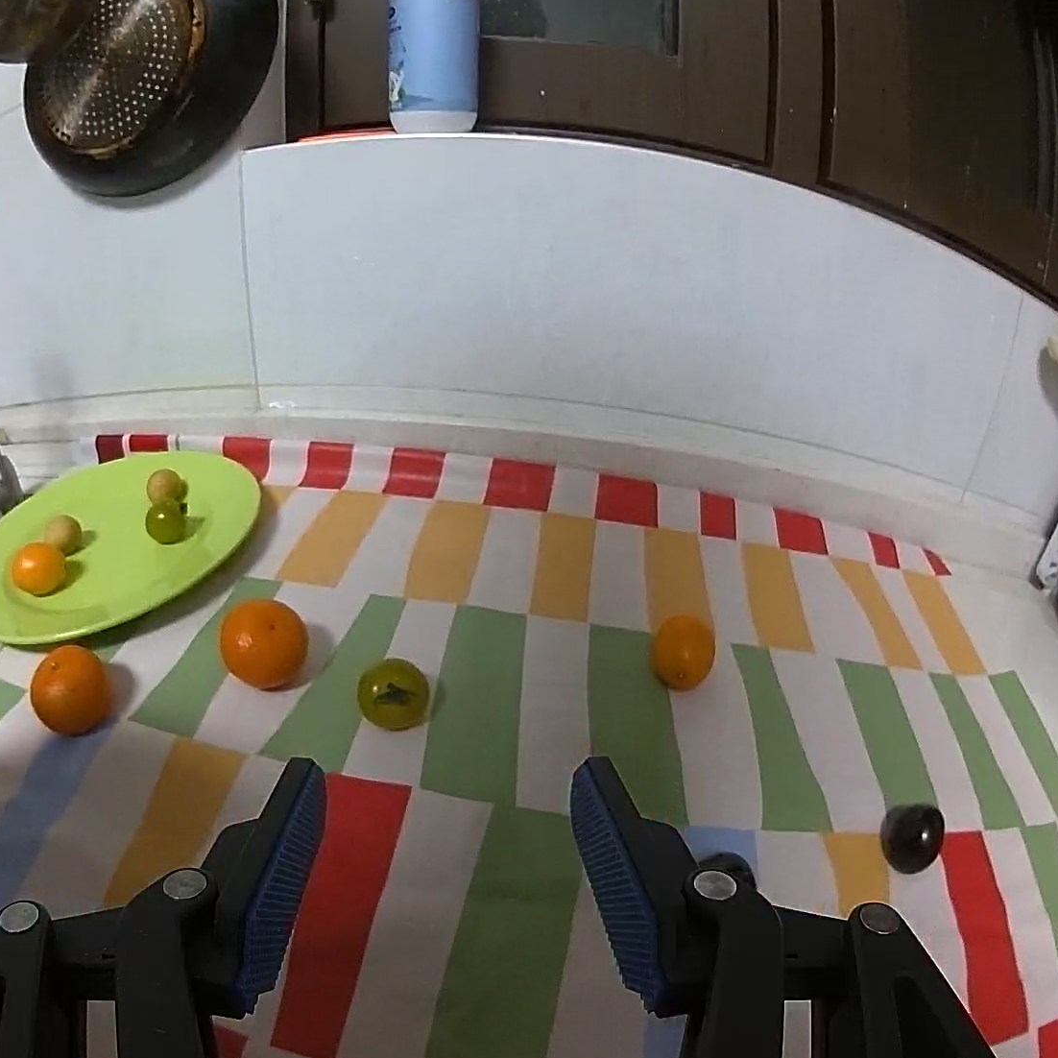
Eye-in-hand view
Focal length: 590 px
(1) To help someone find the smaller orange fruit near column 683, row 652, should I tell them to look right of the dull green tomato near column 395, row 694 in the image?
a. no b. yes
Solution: b. yes
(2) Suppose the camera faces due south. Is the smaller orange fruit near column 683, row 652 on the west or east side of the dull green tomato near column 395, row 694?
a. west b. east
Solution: a. west
